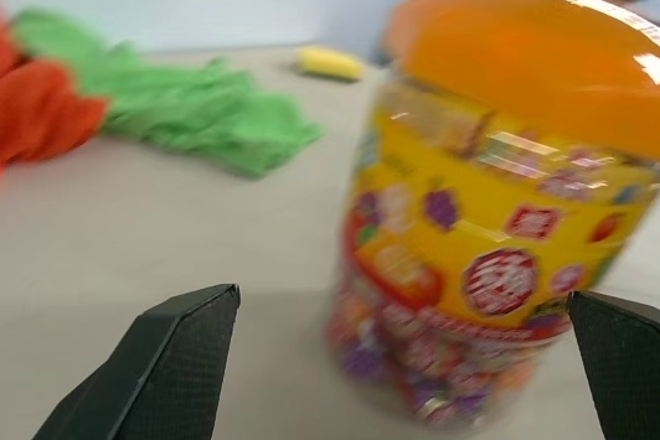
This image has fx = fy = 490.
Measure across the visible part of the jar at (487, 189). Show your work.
True size ≈ 12.2 cm
Edges: (369, 115), (609, 266)
Apparent size = √((609 − 369)² + (266 − 115)²) = 284 px
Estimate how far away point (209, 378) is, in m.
0.086
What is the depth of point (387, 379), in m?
0.256
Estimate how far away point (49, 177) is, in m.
0.348
